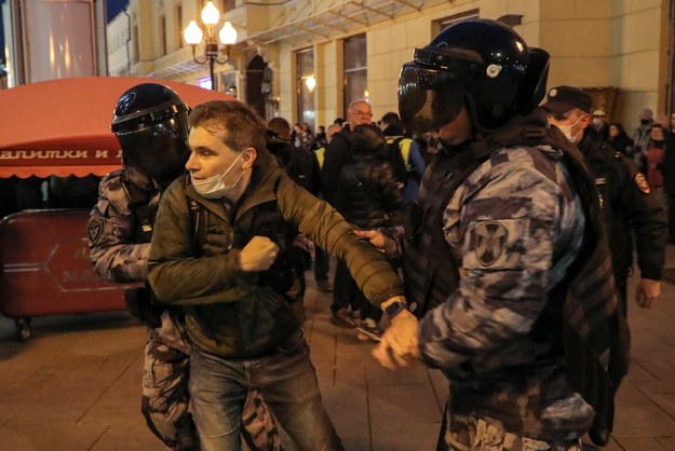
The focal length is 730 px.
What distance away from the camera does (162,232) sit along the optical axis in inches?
93.0

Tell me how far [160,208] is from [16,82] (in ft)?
23.1

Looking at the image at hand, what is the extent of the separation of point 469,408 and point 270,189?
973mm

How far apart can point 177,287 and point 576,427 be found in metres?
1.23

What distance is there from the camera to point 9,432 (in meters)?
4.27

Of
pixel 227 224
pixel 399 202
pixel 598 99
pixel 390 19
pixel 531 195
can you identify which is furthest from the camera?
pixel 390 19

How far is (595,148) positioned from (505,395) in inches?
97.8

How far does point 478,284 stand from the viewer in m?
1.67

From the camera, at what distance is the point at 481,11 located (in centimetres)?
1385

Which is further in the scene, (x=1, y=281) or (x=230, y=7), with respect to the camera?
(x=230, y=7)

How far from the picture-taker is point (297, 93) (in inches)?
864

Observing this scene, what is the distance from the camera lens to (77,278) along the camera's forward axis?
249 inches

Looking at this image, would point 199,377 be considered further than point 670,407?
No

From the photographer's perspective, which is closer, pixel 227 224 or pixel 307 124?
pixel 227 224

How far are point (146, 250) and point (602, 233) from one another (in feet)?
5.67

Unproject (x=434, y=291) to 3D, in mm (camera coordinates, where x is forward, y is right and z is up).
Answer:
(1937, 259, -177)

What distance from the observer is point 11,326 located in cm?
670

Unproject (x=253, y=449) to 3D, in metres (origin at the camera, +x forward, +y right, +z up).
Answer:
(3.05, -0.35, -0.94)

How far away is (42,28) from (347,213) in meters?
4.25

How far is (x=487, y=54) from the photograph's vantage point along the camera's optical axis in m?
1.87

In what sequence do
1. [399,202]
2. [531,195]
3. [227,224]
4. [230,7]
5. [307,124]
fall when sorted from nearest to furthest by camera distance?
[531,195], [227,224], [399,202], [307,124], [230,7]

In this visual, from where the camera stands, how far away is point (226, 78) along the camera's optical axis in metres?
28.1

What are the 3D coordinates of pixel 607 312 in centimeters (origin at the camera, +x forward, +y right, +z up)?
(191, 71, -23)
